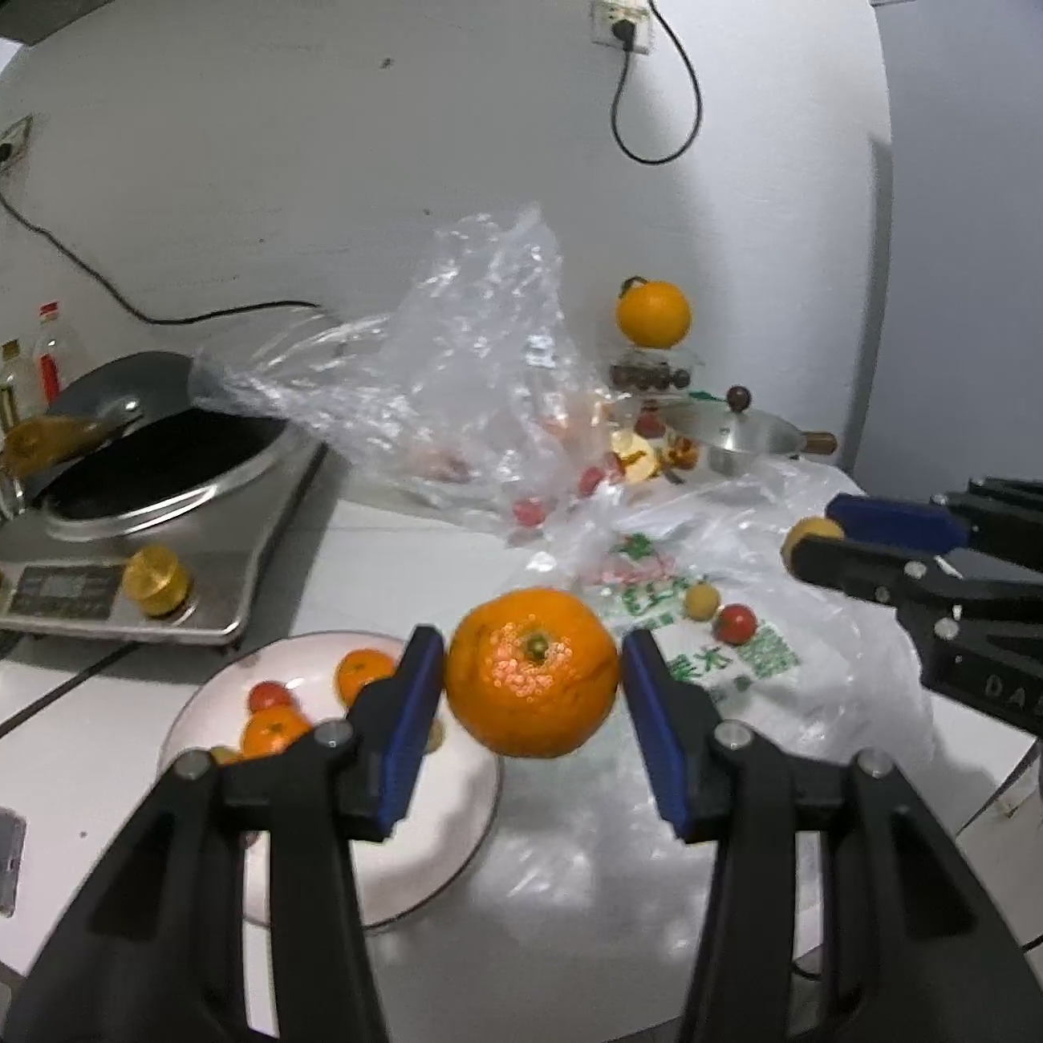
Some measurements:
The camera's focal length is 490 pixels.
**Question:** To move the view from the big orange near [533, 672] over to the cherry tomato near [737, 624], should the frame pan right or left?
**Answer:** Right.

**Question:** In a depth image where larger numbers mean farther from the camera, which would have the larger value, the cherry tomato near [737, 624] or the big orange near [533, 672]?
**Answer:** The cherry tomato.

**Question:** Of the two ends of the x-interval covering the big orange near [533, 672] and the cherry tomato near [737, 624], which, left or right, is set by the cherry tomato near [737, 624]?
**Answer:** Right.

